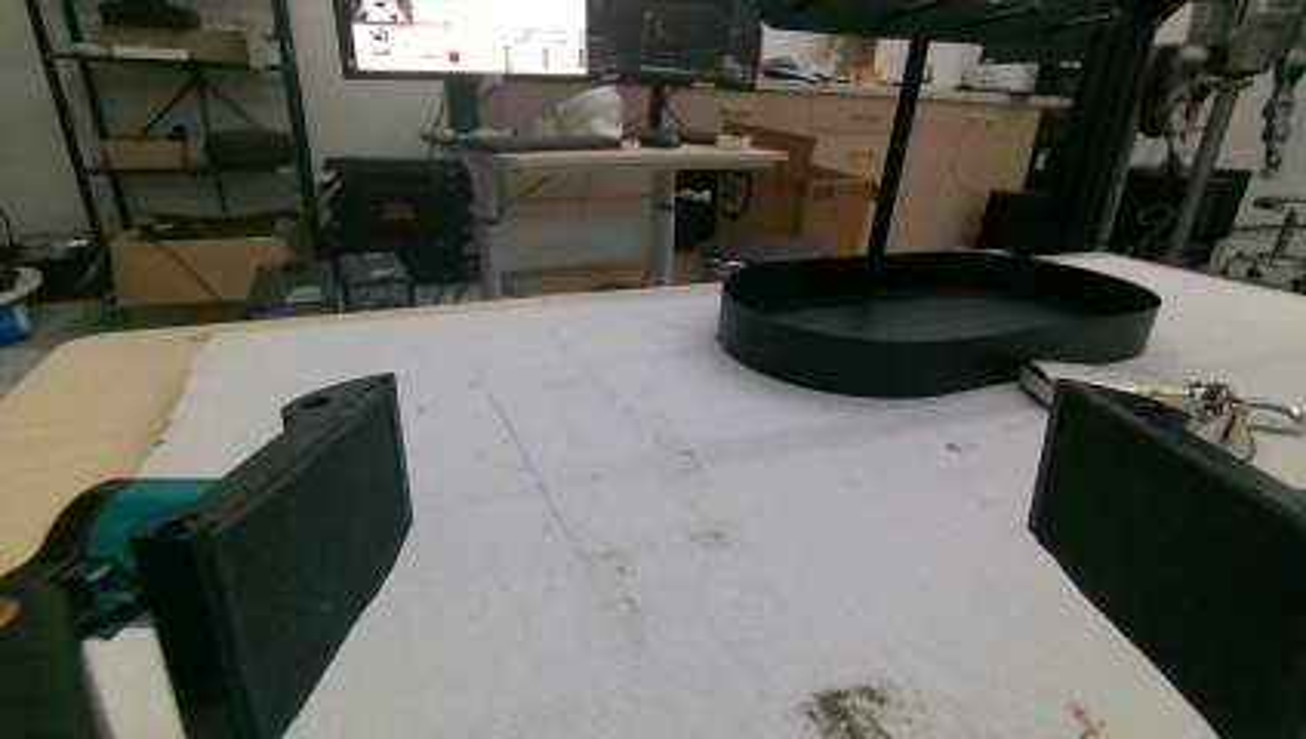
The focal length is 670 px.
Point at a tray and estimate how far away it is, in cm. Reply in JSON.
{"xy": [937, 318], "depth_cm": 48.4}
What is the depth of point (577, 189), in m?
2.182
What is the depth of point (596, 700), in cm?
16.2
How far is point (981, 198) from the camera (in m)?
3.017
